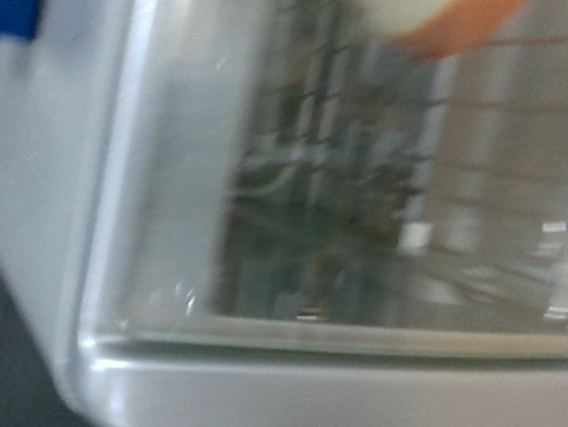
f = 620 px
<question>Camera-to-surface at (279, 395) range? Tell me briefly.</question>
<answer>The camera is 13.0 cm from the surface at (279, 395).</answer>
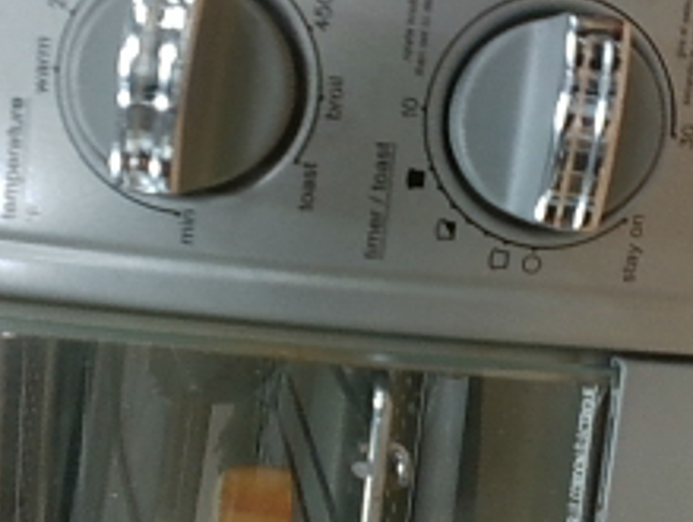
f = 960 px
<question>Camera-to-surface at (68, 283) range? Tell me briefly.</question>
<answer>The camera is 16.7 cm from the surface at (68, 283).</answer>
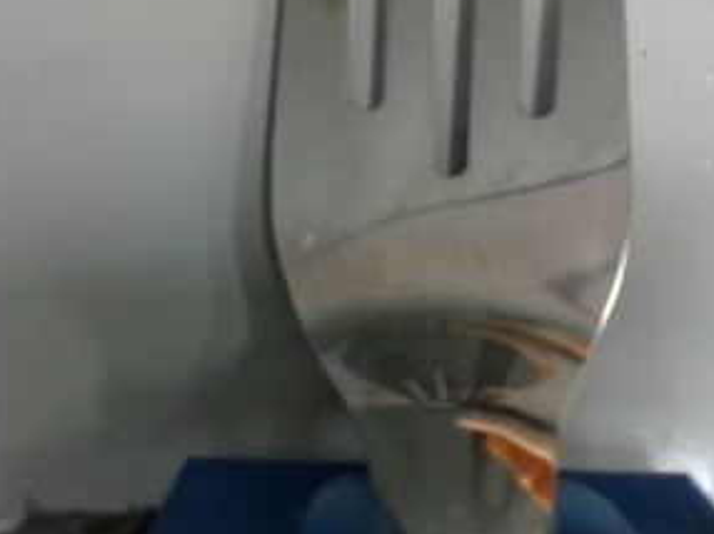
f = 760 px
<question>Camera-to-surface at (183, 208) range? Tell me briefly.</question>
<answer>The camera is 9.6 cm from the surface at (183, 208).</answer>
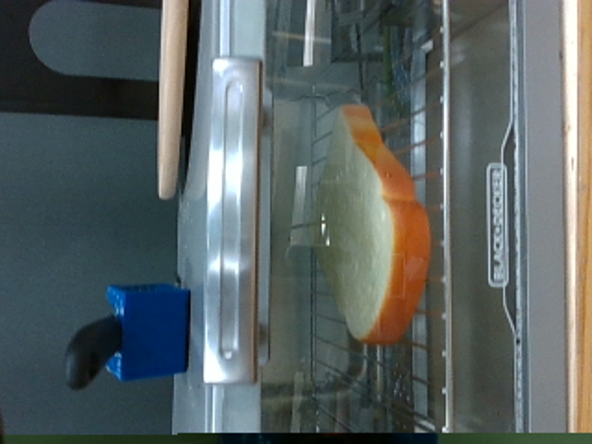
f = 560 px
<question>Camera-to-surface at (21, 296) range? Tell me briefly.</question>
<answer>The camera is 56.6 cm from the surface at (21, 296).</answer>
